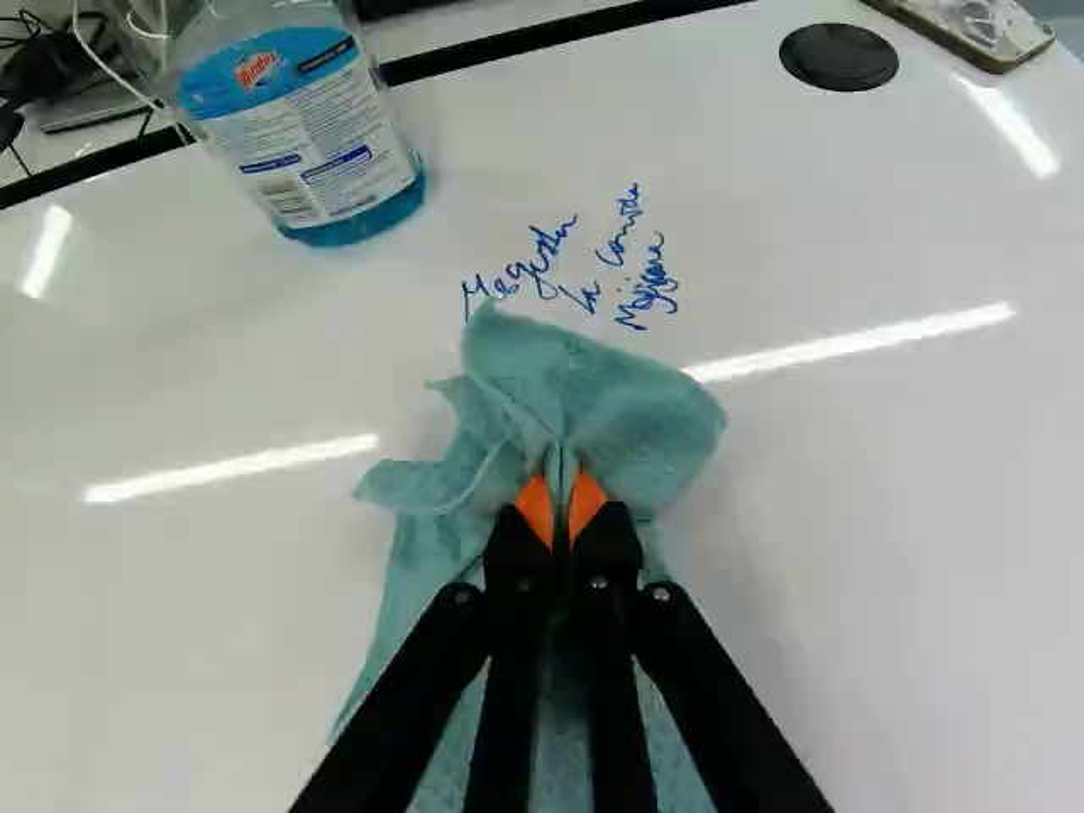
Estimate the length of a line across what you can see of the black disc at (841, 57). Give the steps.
Real size ~ 9.2 cm
Endpoints: (779, 57), (898, 57)
Size in pixels = 898 - 779 = 119 px
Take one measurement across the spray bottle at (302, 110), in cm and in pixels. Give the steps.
Real size ~ 10.1 cm
Endpoints: (228, 165), (370, 61)
Size in pixels = sqrt((370 - 228)**2 + (165 - 61)**2) = 176 px
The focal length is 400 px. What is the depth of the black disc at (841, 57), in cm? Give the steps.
Depth = focal length * real size / size in pixels = 400 * 9.2 / 119 = 30.9 cm
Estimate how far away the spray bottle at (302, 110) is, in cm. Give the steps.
Depth = focal length * real size / size in pixels = 400 * 10.1 / 176 = 23.0 cm
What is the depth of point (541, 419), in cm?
15.9
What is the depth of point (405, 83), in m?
0.35
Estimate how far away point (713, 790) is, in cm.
9.4
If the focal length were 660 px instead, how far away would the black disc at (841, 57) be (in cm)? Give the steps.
Depth = focal length * real size / size in pixels = 660 * 9.2 / 119 = 51.0 cm
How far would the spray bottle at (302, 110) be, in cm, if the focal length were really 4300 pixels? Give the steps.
Depth = focal length * real size / size in pixels = 4300 * 10.1 / 176 = 246.8 cm
